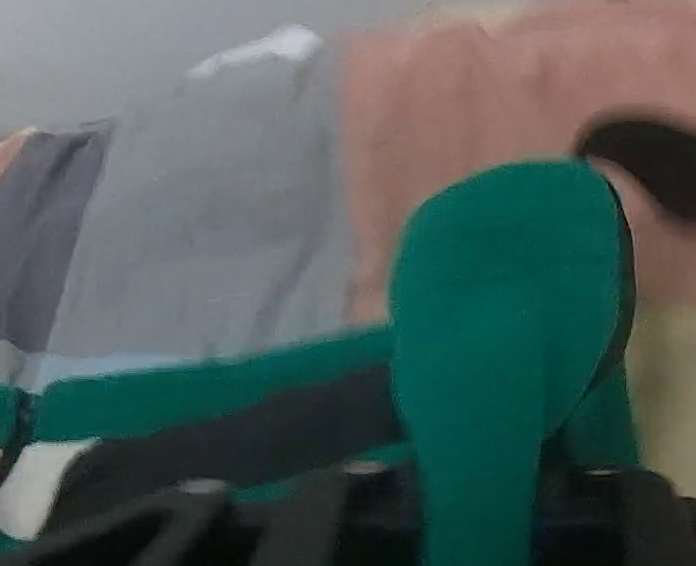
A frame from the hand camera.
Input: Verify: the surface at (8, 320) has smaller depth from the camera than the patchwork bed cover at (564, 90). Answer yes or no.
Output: no
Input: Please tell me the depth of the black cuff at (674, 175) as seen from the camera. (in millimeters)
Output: 201 mm from the camera.
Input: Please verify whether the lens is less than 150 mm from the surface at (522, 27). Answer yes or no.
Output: no
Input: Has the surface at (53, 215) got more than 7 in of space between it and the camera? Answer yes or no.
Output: yes
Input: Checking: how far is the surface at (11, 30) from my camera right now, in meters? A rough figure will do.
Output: Estimated at 1.49 m.
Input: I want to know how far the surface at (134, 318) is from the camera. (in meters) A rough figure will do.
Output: Somewhere near 0.28 m.
